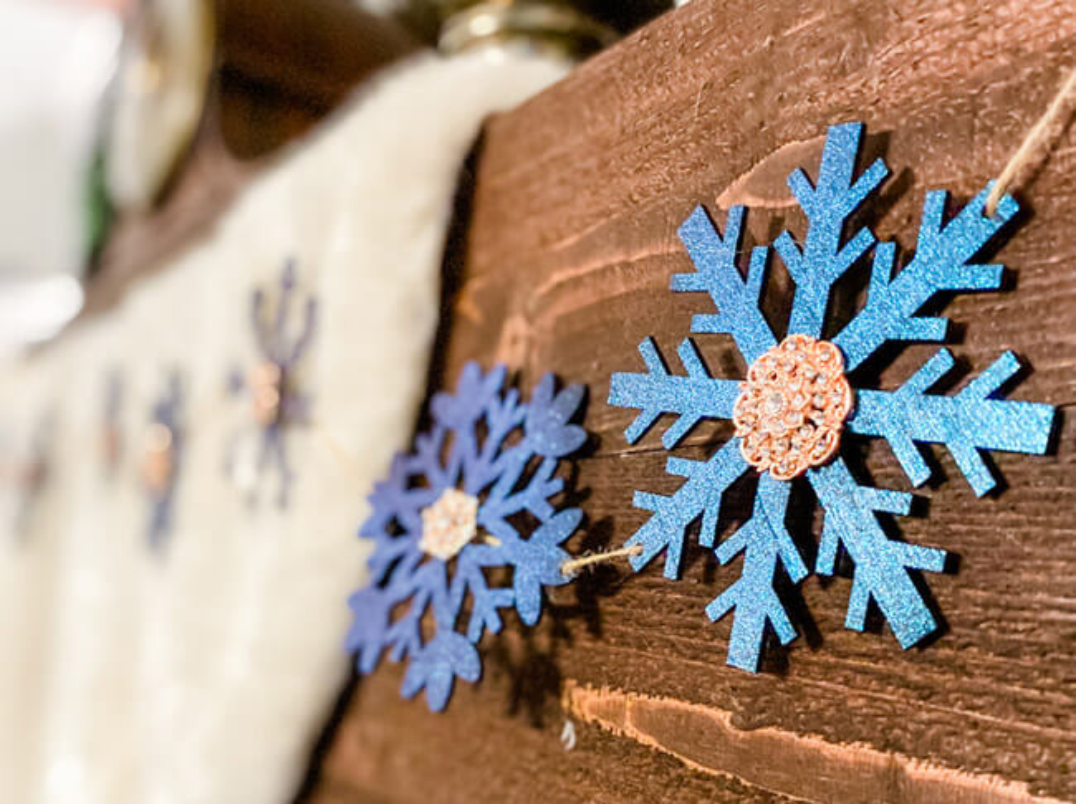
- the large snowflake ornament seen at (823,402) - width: 9 cm.
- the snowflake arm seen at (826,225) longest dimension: 4 cm.
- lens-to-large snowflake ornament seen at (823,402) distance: 25 cm.
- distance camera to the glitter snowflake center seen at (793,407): 26 cm.
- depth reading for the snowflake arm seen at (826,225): 26 cm.
